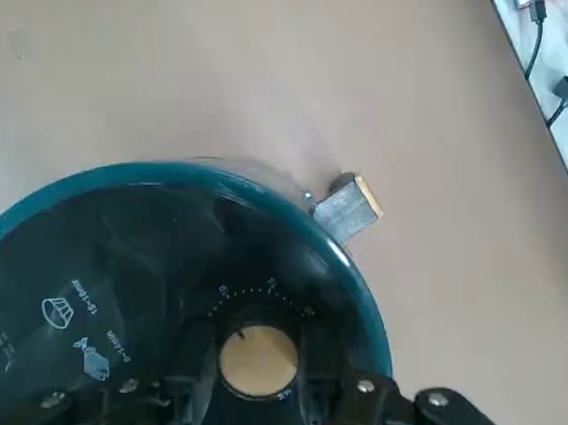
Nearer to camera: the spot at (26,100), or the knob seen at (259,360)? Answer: The knob seen at (259,360) is nearer the lens.
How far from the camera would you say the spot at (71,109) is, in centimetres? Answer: The spot at (71,109) sits about 41.6 centimetres away.
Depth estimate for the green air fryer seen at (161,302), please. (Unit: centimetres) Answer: Roughly 16.8 centimetres from the viewpoint.
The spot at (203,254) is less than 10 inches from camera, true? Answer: Yes
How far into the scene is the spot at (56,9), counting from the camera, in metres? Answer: Somewhere near 0.407 metres.
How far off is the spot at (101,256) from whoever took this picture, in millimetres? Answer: Depth: 166 millimetres.
